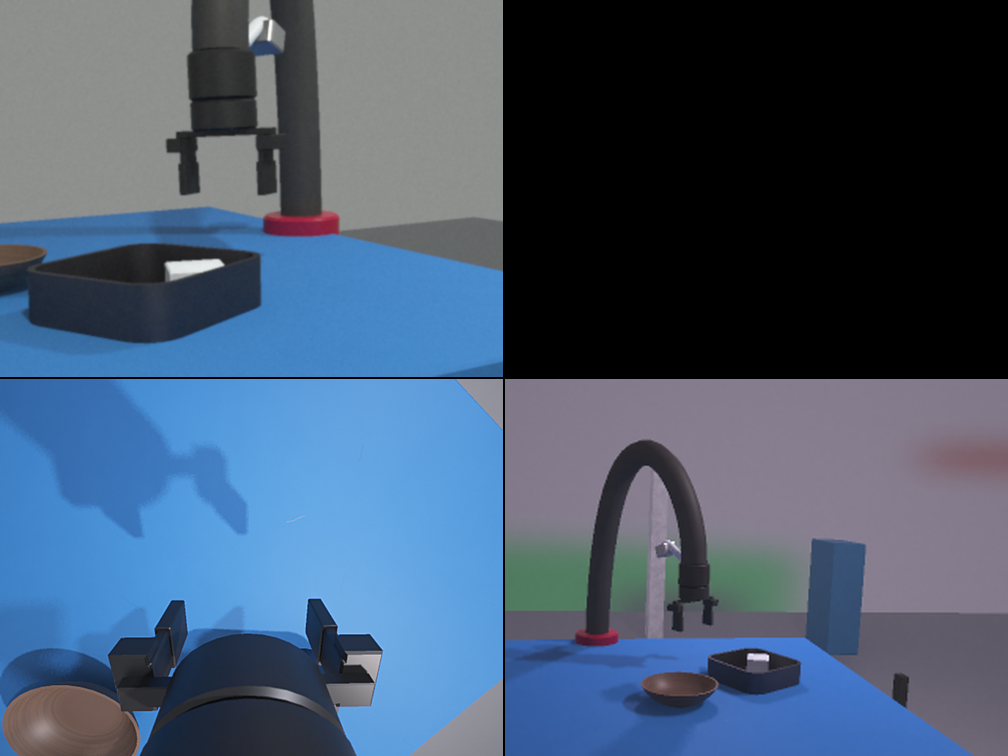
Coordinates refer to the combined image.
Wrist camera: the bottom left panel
So how far away from us is the surface at column 39, row 621 in this picture?
21.7 centimetres.
I'd like the distance from the camera to the bowl at column 70, row 722.
25.4 centimetres.
Distance of the surface at column 142, row 599 from the lens?
21.5 centimetres.
Tell me how far into the scene the surface at column 408, row 573 sits, measured from the camera.
22.0 centimetres.
Which sits in front relative to the camera, the surface at column 425, row 606 or the surface at column 467, row 461?
The surface at column 467, row 461.
From the surface at column 425, row 606, how far is the surface at column 39, row 621?
34.9 centimetres.
